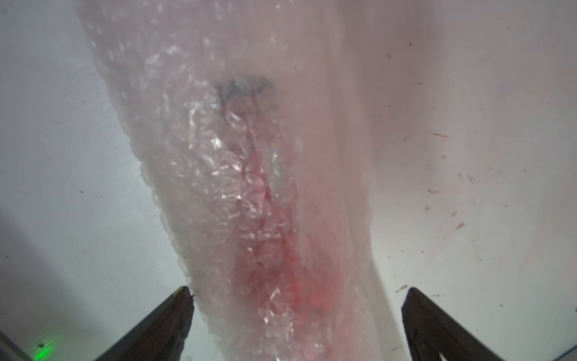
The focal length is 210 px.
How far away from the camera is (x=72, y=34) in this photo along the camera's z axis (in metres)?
0.100

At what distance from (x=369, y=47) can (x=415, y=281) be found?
163 millimetres

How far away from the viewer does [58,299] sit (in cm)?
12.7

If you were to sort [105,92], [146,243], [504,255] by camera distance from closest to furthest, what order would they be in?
[105,92] → [146,243] → [504,255]

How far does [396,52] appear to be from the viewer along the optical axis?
124mm

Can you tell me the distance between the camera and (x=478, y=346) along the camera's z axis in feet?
0.205

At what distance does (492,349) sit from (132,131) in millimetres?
341

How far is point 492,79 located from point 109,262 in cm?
26.2

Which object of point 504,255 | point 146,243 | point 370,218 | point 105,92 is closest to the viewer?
point 105,92

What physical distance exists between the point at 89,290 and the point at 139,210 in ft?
0.185

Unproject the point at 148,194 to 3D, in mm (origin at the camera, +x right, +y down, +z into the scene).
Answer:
(-78, 8, 122)

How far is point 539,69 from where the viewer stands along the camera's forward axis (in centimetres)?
14.0

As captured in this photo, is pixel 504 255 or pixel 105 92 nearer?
pixel 105 92

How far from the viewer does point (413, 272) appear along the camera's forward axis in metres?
0.165

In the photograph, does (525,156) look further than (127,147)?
Yes

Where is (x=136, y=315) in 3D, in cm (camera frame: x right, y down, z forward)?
(-9.6, 8.0, 13.8)

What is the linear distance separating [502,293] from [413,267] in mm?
101

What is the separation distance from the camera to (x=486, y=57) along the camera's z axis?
133 mm

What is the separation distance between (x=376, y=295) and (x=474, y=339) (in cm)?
10.9

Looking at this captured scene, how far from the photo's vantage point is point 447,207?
0.509 ft

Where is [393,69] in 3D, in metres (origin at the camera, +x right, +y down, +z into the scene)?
(0.063, -0.063, 0.126)

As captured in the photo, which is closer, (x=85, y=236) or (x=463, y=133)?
(x=85, y=236)

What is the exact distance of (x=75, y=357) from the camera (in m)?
0.137
